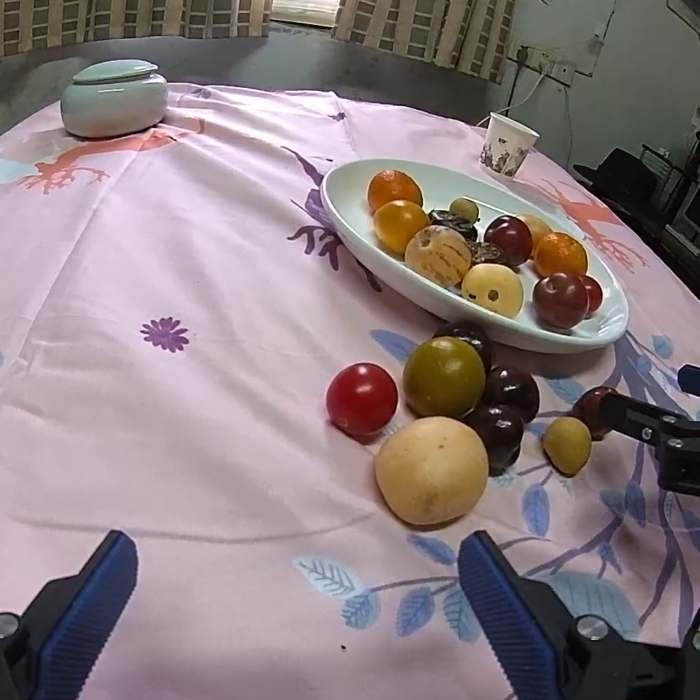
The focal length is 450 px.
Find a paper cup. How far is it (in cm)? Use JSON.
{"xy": [509, 140], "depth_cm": 45.4}
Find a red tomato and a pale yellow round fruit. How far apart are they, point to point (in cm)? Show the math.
Red tomato: pixel (362, 394), depth ≈ 18.5 cm
Pale yellow round fruit: pixel (432, 470), depth ≈ 15.7 cm
Gap across the image ≈ 3.6 cm
Depth gap = 18.5 − 15.7 = 2.8 cm
Straight-line distance = √(gap across the image² + depth gap²) = √(3.6² + 2.8²) = 4.6 cm
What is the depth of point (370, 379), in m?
0.187
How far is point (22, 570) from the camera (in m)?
0.133
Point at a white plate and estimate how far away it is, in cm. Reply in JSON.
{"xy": [346, 186], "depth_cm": 32.1}
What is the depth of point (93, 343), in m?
0.209
